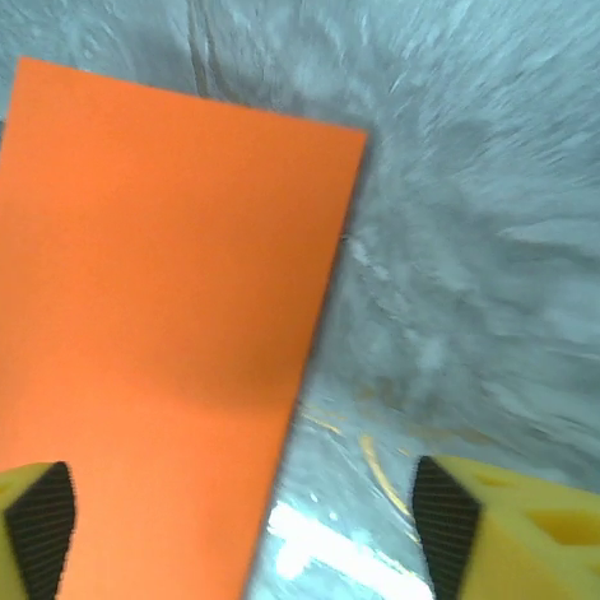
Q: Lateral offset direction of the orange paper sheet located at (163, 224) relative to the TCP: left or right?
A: Left
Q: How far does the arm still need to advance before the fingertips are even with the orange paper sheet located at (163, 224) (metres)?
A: About 0.062 metres
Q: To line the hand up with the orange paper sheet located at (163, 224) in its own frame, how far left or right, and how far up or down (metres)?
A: Left: 0.021 metres / up: 0.031 metres
